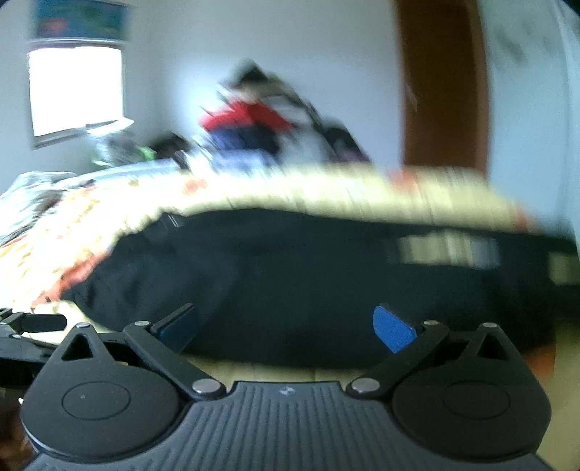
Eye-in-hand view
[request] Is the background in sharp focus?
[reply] No, the background is quite blurry.
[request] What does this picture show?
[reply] It shows a black gripper in front of a dark piece of fabric laid out on a bed in a room with pale walls.
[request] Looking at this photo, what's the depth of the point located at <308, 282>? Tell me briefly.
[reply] Close to 27.8 centimetres.
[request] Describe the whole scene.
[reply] Two black gripper fingers with blue edges reach into view from the bottom, over a bed with a pale yellow, patterned cover. A dark piece of fabric is spread across the bed, and a heap of clothes or cloth in red, black and other colours sits behind it. The background has pale walls, a bright window on the left and a tall brown panel that looks like a door on the right.
